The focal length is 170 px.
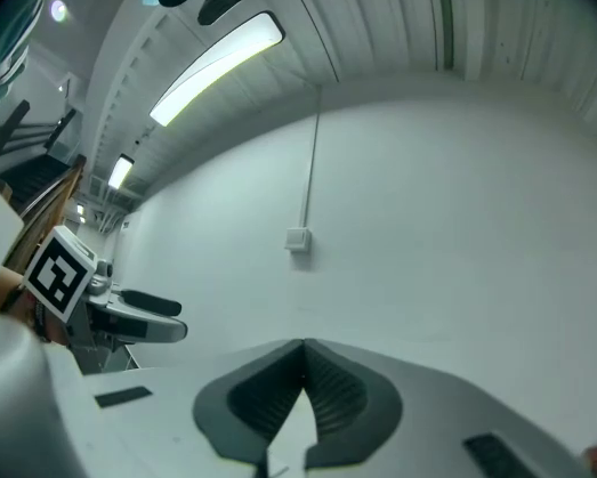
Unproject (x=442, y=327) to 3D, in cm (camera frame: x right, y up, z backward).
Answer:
(43.0, -26.1, -38.0)

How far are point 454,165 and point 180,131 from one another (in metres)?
2.37

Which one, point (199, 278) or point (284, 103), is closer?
point (199, 278)

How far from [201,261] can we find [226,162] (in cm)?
79.2

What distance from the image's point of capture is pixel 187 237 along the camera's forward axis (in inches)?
45.83

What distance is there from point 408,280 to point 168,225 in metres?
1.88

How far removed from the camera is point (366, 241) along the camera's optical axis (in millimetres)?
585

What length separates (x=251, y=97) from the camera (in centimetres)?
124.6

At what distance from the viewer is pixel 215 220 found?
105.5 centimetres

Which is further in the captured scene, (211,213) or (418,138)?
(211,213)

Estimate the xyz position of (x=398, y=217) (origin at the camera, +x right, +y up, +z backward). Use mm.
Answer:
(356, 82, -558)

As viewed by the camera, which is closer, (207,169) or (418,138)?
(418,138)

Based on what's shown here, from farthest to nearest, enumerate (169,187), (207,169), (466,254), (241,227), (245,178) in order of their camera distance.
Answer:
(169,187) > (207,169) > (245,178) > (241,227) > (466,254)

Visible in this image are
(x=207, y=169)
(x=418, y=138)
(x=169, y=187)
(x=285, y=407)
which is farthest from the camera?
(x=169, y=187)

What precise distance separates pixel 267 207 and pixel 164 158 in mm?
2221

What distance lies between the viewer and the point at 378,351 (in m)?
0.44

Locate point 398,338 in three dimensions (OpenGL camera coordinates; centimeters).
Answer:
(30.7, -30.2, -42.9)

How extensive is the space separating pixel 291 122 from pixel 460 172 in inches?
40.30

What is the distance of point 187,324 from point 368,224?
1133 millimetres

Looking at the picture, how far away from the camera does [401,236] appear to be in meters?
0.53

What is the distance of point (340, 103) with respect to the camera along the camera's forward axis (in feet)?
3.03

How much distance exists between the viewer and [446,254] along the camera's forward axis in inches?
17.47

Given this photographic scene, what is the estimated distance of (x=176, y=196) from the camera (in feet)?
5.15
